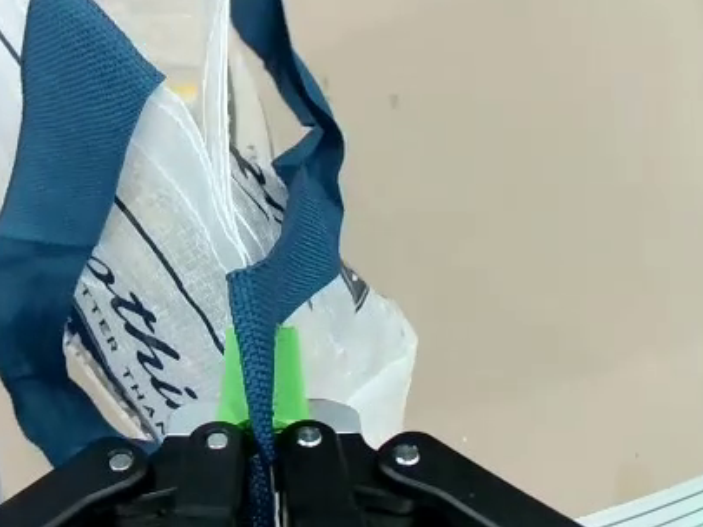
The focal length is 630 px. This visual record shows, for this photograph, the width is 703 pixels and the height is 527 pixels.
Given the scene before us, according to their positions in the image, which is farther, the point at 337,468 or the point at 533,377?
the point at 533,377

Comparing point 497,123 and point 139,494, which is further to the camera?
point 497,123

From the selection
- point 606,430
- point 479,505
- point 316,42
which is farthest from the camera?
point 606,430

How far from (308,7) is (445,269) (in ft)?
0.82

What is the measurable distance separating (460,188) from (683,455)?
0.38 meters

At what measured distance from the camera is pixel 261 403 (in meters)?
0.12

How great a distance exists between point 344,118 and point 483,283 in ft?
0.60

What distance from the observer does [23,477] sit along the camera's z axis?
50.1 cm

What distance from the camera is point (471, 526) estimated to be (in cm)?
9.3

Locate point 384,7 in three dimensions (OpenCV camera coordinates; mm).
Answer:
(32, -218, 509)

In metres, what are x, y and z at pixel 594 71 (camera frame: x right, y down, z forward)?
(0.231, -0.174, 0.541)

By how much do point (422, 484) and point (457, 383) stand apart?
1.476 ft

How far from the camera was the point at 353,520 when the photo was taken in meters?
0.09

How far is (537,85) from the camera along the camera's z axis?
0.53 meters

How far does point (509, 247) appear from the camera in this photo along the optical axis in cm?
53.7

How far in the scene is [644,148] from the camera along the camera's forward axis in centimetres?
55.3

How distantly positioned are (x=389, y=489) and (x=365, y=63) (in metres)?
0.45

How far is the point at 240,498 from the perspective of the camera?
0.10 meters

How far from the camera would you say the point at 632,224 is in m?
0.56

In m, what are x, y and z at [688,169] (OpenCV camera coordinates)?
(0.338, -0.088, 0.562)

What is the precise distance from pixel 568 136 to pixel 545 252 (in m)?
0.11

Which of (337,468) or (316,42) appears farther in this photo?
(316,42)

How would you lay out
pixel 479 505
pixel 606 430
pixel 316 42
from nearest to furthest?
pixel 479 505, pixel 316 42, pixel 606 430
